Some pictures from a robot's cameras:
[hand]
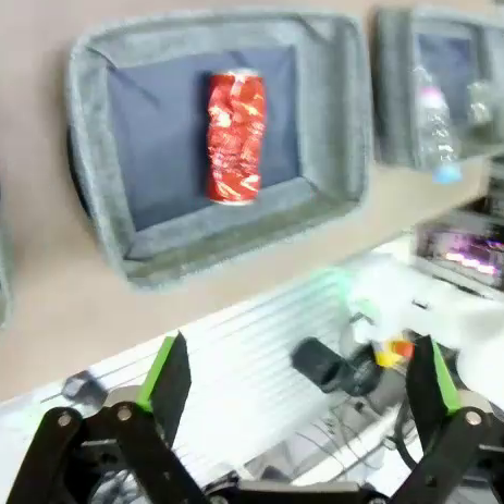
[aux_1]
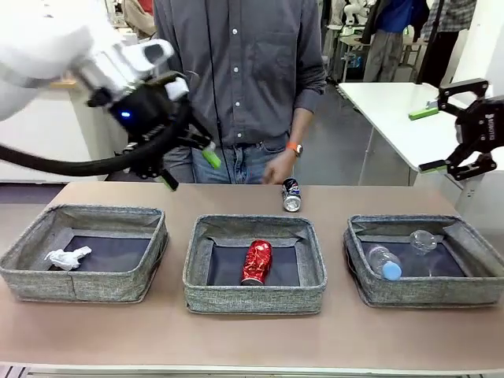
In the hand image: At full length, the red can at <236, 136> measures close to 12.6 cm.
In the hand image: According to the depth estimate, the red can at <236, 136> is 35.6 cm from the camera.
